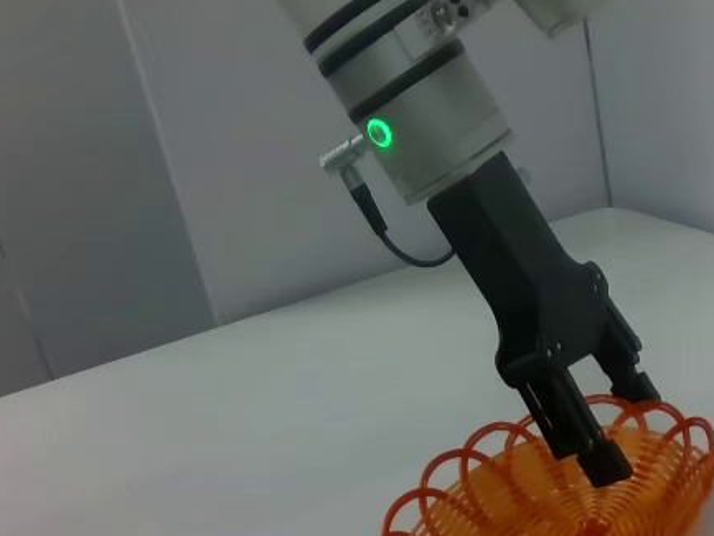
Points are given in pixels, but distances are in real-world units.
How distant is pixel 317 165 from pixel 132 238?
0.35 m

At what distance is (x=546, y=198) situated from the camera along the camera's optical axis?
957mm

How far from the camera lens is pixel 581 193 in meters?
0.96

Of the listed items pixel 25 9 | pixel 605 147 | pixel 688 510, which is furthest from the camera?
pixel 25 9

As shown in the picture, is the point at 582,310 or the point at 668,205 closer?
the point at 582,310

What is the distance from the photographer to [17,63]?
108.8 centimetres

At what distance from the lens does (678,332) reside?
640 millimetres

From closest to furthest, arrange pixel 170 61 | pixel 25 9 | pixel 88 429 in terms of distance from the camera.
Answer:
pixel 88 429 → pixel 170 61 → pixel 25 9

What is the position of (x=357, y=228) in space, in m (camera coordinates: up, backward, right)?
(0.036, -0.914, 0.000)

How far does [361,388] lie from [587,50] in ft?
1.42

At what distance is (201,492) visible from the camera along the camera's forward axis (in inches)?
23.07

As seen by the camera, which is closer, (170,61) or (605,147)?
(170,61)

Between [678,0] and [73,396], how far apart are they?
0.57 m

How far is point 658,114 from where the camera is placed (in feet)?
2.80

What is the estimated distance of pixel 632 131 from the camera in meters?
0.90

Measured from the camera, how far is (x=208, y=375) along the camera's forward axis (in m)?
0.78

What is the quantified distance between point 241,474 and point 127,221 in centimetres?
61.5

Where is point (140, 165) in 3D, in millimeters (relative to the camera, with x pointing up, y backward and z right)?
(114, -1144, -241)

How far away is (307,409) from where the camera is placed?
0.66m

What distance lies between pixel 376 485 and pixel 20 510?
232 mm

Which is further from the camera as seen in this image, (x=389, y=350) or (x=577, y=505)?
(x=389, y=350)

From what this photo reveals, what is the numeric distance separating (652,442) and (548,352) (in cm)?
8.8

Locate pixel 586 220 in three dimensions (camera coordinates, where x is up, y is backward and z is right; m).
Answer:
(0.045, -0.934, 0.216)
